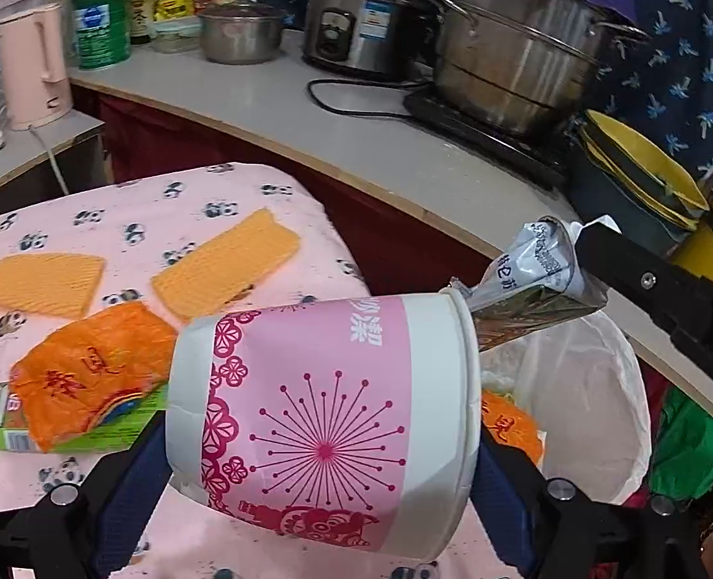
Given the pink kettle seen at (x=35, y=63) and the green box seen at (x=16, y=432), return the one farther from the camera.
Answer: the pink kettle
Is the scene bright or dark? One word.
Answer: Bright
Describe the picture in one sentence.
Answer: A gripper holds a pink and white paper cup over a table with a panda-print cloth, with orange wrappers and foam nets on it, a lined bin beside it, and a counter with pots and cookware behind.
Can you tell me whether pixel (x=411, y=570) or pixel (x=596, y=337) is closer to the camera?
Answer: pixel (x=411, y=570)
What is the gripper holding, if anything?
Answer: It is holding a pink and white paper cup with a red starburst design.
